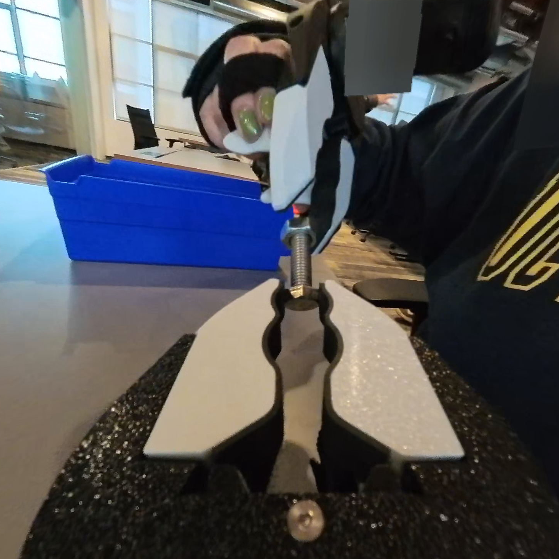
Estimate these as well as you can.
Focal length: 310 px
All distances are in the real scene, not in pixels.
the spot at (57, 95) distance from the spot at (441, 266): 6.74 metres
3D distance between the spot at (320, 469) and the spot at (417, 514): 0.15 metres
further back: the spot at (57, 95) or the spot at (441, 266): The spot at (57, 95)
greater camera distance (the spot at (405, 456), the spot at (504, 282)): The spot at (504, 282)
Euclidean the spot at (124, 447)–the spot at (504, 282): 0.23 metres
